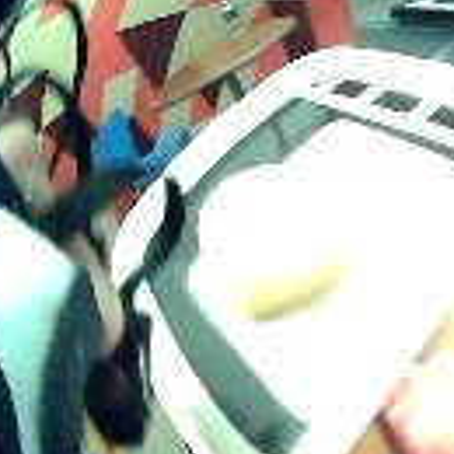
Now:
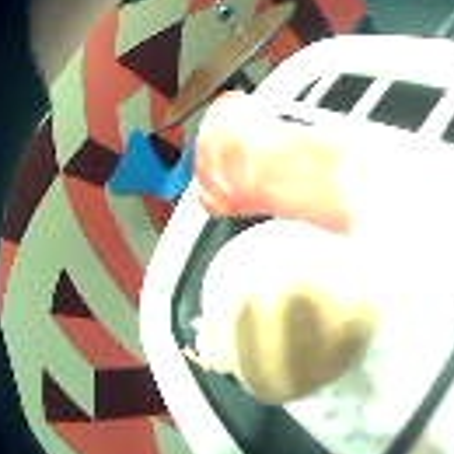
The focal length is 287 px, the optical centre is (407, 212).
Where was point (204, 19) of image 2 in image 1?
[206, 15]
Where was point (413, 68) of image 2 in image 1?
[409, 85]
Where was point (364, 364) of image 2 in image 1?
[342, 306]
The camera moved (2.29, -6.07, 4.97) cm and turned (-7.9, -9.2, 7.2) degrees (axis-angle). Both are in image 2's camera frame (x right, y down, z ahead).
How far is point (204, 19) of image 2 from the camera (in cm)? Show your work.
Same point in image 1: (206, 15)
Lens distortion: too large to triangulate
Depth by eye ≈ 129.9 cm
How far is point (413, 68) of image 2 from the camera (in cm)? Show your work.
Same point in image 1: (409, 85)
Lens distortion: too large to triangulate
Depth by eye ≈ 23.2 cm
